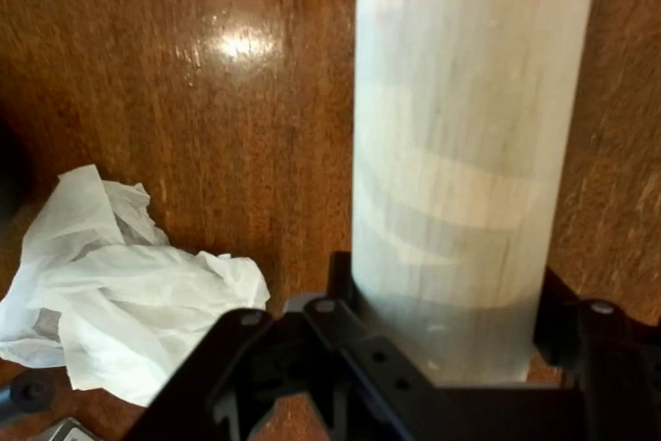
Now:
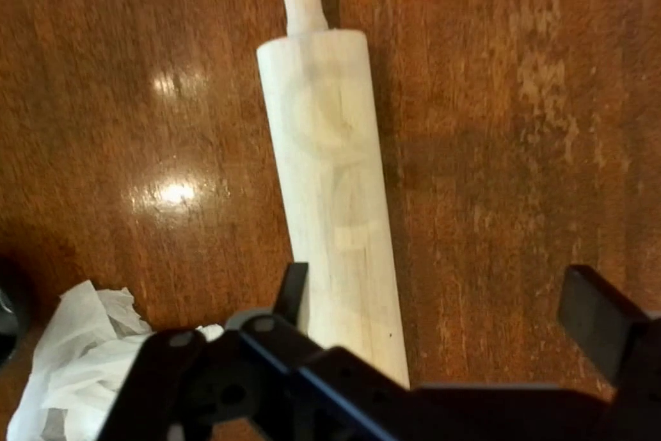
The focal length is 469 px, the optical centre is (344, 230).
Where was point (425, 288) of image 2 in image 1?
hidden
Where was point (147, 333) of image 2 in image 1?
[162, 245]
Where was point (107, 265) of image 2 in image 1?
[119, 149]
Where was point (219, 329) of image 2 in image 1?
[253, 267]
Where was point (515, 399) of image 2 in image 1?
on the gripper
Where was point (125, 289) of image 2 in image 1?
[139, 185]
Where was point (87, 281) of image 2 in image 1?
[92, 166]
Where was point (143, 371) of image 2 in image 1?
on the gripper
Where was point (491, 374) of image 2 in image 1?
hidden
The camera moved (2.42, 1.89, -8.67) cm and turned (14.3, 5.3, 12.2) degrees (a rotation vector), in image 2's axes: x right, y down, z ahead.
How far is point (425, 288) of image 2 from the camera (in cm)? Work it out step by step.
Match in image 1: hidden, so can't triangulate
Depth by eye ≈ 31.5 cm
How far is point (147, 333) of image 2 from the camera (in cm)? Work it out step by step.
Match in image 1: (162, 245)
Lens distortion: small
Without the rotation = (162, 245) rotated by (-14.3, -5.3, -12.2) degrees = (120, 416)
Shift in y = 416 - 333 = 83 px
Pixels from centre = 416 - 230 = 186 px
Depth = (focal length · move down - pixels from centre · move ahead) / shift = (469 · 1.89 - 186 · (-8.67)) / 83 = (886.41 - (-1612.62)) / 83 = 2499.03 / 83 = 30.1 cm
